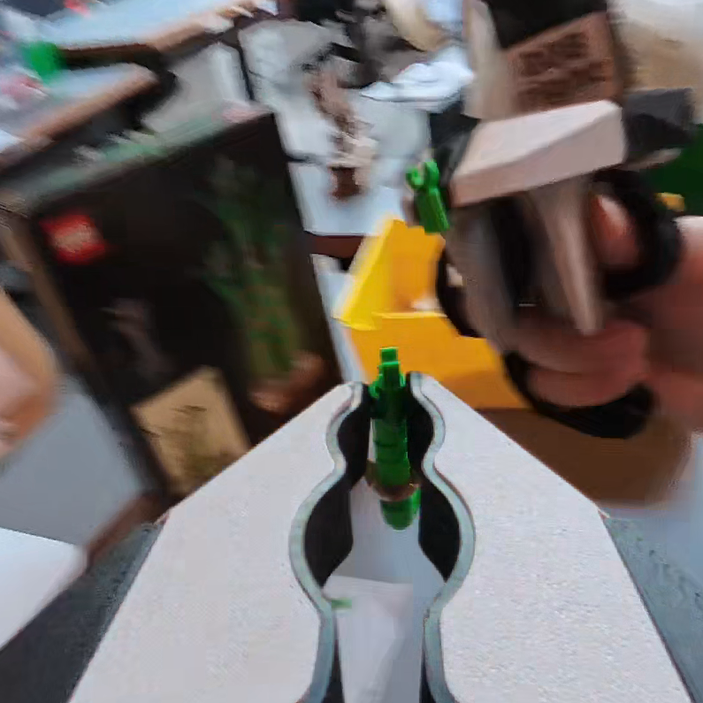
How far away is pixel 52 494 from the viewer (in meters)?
0.632

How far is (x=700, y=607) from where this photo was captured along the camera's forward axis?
0.076 meters

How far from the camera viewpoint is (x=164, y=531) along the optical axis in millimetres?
93

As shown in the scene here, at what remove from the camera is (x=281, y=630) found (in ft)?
0.251

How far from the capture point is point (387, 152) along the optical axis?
1.193 metres

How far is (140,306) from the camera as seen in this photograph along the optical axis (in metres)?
0.484
